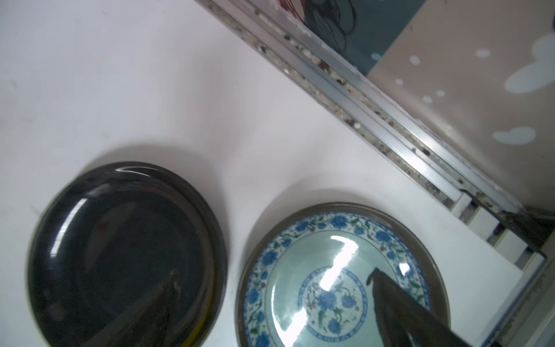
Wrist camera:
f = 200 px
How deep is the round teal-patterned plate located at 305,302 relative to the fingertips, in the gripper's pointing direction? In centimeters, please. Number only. 3.3
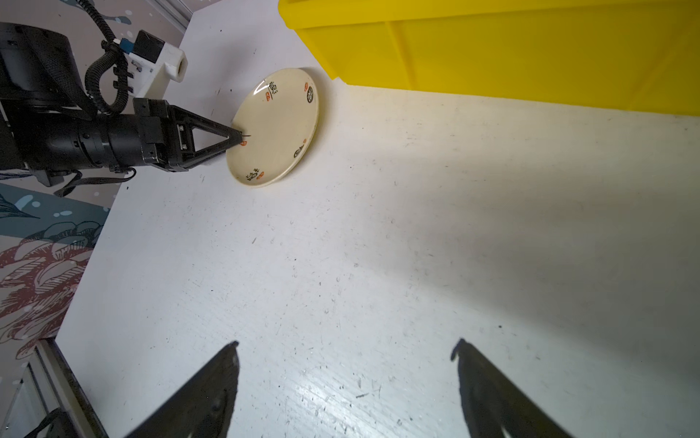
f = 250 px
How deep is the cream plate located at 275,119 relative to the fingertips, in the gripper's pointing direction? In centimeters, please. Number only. 28.6
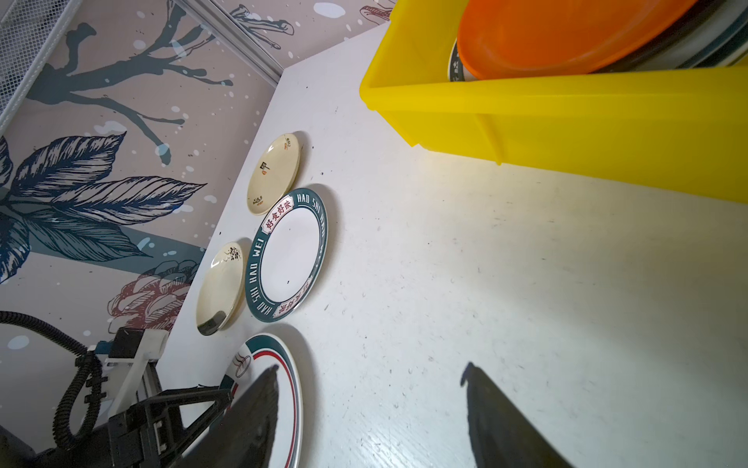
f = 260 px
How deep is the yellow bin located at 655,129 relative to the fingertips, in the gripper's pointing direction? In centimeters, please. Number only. 6.6
